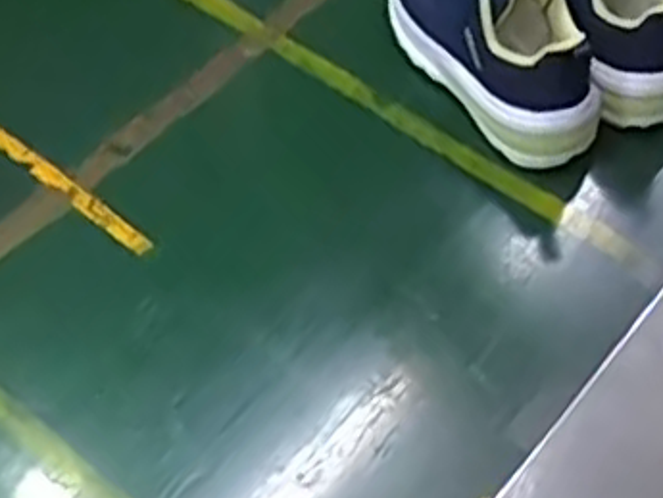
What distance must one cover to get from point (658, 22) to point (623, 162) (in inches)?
4.34

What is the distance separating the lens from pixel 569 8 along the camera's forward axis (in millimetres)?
758

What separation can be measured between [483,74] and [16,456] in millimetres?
403

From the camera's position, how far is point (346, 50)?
0.864 meters

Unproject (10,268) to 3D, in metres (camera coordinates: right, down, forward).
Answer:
(-0.210, 0.014, 0.738)

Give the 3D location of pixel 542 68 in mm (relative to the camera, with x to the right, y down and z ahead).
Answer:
(145, -123, 742)

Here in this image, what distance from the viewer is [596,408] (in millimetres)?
623

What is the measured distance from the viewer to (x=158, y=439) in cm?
64.7

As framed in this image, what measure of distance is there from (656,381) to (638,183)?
0.220 meters

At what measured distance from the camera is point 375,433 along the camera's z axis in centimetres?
65.3

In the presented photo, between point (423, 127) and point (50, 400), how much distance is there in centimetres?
33.2

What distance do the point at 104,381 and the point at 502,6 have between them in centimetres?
36.1

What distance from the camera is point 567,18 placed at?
2.493 feet

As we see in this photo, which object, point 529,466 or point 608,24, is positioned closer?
point 529,466

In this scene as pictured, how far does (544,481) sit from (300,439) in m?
0.149

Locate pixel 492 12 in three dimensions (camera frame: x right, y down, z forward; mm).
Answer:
(111, -161, 748)

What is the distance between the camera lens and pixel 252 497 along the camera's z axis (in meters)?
0.628

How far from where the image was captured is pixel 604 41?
2.533 ft

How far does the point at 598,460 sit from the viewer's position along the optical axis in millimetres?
614
